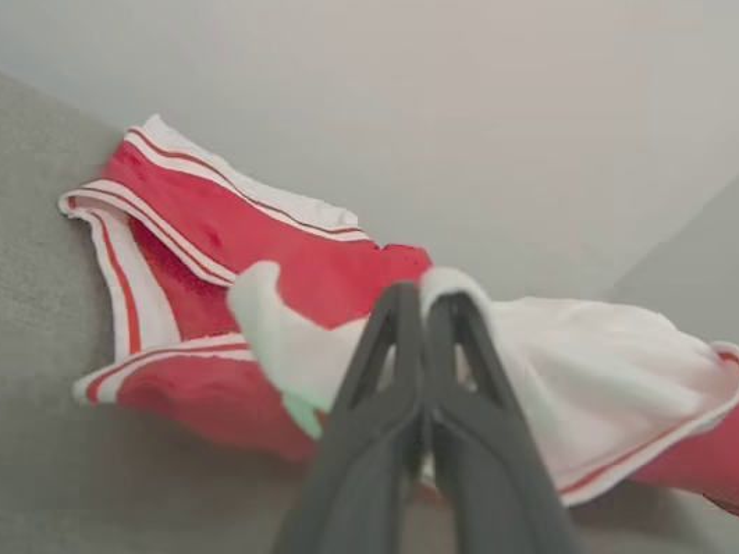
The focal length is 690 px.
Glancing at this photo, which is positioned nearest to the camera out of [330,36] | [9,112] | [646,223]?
[9,112]

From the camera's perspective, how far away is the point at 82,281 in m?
0.27

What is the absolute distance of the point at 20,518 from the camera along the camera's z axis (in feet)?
0.66

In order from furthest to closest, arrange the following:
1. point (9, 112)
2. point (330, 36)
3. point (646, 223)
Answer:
point (646, 223), point (330, 36), point (9, 112)

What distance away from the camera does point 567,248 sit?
2.470 ft

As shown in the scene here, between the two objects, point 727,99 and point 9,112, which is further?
point 727,99

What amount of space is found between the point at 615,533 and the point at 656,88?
420mm

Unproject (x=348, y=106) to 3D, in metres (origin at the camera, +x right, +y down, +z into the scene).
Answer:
(-0.018, -0.151, 0.586)

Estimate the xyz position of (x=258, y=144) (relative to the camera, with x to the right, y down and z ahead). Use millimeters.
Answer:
(-97, -118, 597)

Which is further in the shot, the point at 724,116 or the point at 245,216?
the point at 724,116

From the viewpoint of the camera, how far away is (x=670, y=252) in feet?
2.54

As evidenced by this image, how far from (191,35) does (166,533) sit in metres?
0.41

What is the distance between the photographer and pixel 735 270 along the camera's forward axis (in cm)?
78.1

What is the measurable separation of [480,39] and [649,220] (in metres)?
0.32

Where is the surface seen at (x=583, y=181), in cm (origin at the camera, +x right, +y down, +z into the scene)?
(22.4, -10.0, 68.7)

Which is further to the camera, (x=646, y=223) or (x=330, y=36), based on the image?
(x=646, y=223)

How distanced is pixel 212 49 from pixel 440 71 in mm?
191

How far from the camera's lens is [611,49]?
584 mm

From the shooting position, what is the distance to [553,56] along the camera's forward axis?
0.58 metres

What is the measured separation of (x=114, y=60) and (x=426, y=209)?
316 millimetres

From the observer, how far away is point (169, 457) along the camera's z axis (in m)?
0.24

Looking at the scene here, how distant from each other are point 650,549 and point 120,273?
33.2cm

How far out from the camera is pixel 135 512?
220mm
